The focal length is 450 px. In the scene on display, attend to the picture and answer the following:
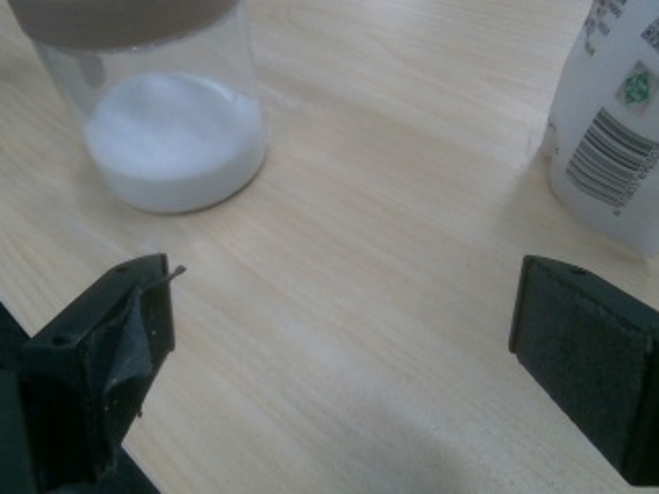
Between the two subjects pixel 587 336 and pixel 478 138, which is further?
pixel 478 138

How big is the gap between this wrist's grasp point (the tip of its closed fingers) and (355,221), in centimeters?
8.0

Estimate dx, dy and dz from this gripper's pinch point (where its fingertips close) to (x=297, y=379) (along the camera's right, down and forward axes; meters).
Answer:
(-0.012, 0.037, 0.032)

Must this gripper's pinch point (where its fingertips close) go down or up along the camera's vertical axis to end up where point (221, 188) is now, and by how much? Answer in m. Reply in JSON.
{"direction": "up", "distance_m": 0.032}

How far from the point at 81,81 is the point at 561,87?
7.26 inches

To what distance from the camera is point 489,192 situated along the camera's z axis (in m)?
0.200

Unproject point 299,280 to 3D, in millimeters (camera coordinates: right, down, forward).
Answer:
(-12, 13, 171)

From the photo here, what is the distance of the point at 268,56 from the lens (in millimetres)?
282

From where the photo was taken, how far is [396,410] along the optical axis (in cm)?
13.9

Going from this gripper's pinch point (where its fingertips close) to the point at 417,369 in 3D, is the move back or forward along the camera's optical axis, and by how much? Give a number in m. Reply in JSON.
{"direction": "forward", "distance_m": 0.035}

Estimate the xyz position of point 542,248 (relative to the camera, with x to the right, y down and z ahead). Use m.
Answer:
(0.083, 0.000, 0.180)

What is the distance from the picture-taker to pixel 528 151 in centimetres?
21.8

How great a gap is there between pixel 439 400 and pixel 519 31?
0.842 feet

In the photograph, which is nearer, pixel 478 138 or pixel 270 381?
pixel 270 381

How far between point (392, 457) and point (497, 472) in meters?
0.029

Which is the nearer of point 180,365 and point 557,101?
point 180,365

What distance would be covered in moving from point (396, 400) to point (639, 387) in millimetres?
80

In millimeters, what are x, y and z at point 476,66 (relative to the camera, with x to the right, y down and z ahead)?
(86, -106, 268)

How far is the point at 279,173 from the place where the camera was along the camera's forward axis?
210 millimetres

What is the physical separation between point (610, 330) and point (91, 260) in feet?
0.580

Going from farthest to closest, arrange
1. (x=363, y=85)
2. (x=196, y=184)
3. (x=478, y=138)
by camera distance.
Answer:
(x=363, y=85)
(x=478, y=138)
(x=196, y=184)

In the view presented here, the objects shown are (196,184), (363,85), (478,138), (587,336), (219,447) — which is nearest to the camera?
(587,336)

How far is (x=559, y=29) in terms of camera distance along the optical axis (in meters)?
0.294

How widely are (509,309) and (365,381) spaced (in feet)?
0.193

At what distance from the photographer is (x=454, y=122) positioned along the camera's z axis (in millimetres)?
233

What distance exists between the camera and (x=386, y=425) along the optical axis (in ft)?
0.445

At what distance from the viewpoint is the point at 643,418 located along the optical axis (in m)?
0.070
